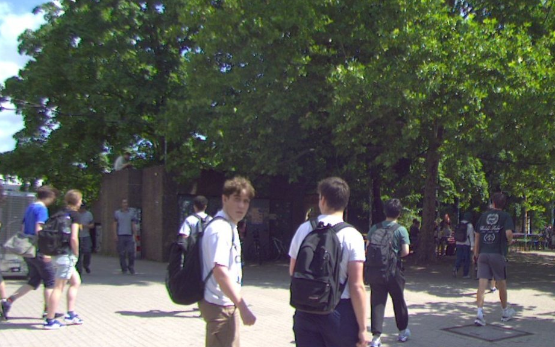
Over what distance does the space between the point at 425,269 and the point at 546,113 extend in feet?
21.9

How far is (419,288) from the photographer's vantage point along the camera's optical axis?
38.1 ft

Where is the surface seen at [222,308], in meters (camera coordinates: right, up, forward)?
(-0.36, -0.85, 3.97)

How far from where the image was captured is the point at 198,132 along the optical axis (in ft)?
67.9

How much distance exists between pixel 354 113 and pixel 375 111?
503mm

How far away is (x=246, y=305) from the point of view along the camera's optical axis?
12.9 ft

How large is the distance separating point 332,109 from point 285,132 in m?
4.71

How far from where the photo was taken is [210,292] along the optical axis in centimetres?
400

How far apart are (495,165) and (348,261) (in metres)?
21.5

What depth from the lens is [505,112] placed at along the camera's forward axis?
12.3 m

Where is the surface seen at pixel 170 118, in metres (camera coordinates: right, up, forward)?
(-3.33, 1.65, 20.25)

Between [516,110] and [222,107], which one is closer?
[516,110]

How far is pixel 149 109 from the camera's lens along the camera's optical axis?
965 inches

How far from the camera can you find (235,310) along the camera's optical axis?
4318 millimetres

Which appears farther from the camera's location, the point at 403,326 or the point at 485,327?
the point at 485,327

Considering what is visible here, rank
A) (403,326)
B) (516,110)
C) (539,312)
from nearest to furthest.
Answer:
(403,326) → (539,312) → (516,110)

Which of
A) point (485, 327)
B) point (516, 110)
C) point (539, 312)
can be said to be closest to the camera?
point (485, 327)

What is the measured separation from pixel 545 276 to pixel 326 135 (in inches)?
289

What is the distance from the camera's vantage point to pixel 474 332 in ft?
24.5

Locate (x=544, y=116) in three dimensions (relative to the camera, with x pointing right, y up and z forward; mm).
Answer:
(5737, 1204, 12370)

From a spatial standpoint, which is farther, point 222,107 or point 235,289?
point 222,107

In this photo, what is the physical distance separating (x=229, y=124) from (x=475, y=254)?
11.0 meters

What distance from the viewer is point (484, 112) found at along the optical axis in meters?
12.2
